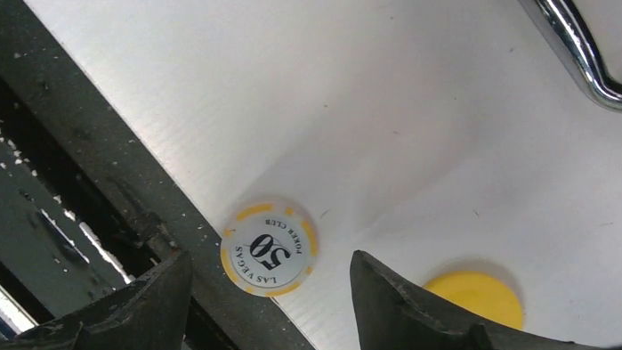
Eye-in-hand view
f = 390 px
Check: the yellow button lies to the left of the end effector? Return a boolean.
False

